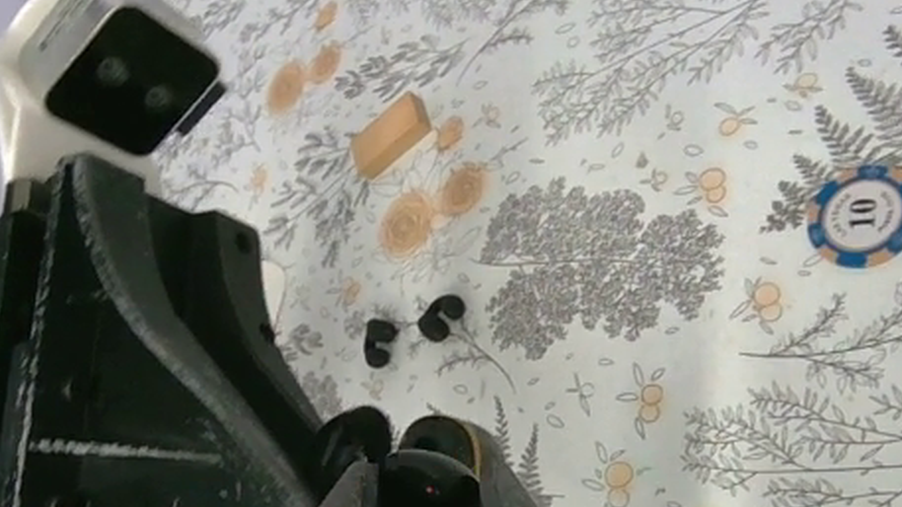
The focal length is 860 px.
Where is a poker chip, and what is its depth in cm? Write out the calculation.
Pixel: (865, 208)
Edges: (865, 166), (865, 267)
Size in pixels = 267 - 166 = 101 px
Real size ≈ 3.9 cm
Depth = focal length × real size / size in pixels = 860 × 3.9 / 101 = 33.2 cm
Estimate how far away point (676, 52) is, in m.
0.391
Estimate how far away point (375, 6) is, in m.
0.547
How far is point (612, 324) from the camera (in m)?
0.381
